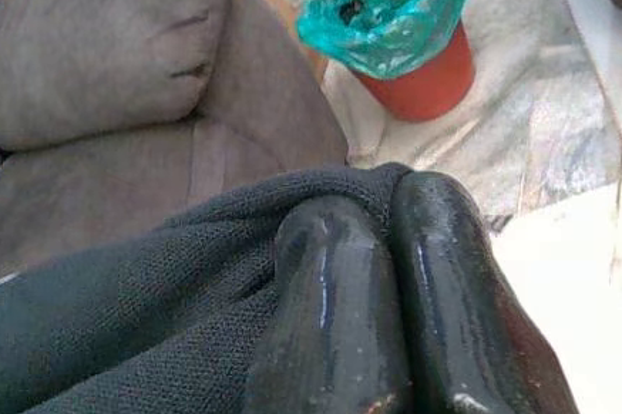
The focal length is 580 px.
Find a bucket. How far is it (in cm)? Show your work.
Location: (431, 88)
Opposite edges: (380, 102), (472, 58)
Size in pixels = sqrt((472 - 380)^2 + (102 - 58)^2) = 102 px
Physical size: about 17.8 cm
Distance = focal length * physical size / size in pixels = 580 * 17.8 / 102 = 101.2 cm
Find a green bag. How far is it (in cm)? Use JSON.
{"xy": [353, 3], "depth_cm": 103.6}
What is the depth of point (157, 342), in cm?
10.9
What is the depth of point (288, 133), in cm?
86.4
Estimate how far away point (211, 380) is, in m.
0.093
